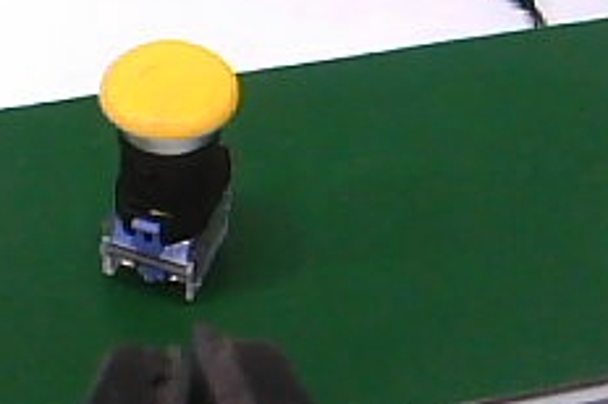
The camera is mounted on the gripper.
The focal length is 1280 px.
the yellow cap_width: 1.4 in
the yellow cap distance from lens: 13.4 in
